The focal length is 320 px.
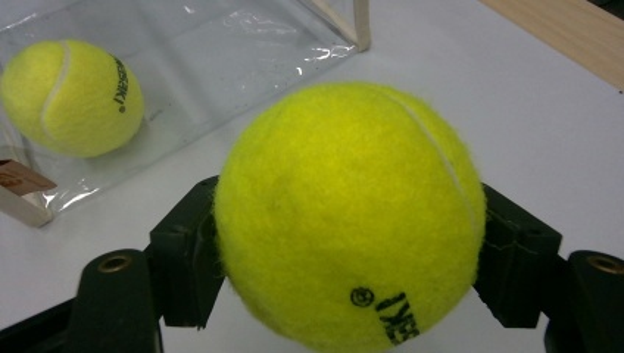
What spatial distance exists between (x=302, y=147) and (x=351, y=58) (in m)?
0.195

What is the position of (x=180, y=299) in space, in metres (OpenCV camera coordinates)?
(-0.029, 0.027, 0.070)

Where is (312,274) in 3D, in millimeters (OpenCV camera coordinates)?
(0, 19, 63)

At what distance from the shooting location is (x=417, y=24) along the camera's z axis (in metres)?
0.250

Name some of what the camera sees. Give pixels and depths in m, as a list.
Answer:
- held ball [346,214]: 0.060 m

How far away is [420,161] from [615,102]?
0.231m

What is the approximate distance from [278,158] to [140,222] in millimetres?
157

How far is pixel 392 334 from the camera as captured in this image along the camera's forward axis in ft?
0.220

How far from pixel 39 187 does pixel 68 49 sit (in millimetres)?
74

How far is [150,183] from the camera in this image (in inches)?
7.80

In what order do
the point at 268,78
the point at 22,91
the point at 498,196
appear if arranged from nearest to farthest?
the point at 498,196, the point at 22,91, the point at 268,78

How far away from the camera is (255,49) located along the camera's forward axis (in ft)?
0.810

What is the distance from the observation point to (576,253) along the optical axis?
6.6 centimetres

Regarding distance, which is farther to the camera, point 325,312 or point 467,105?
point 467,105

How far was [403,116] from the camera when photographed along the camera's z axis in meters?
0.066

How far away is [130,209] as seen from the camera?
0.191 meters

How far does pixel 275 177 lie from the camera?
0.064 meters

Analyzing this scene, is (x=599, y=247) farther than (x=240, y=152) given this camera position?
Yes
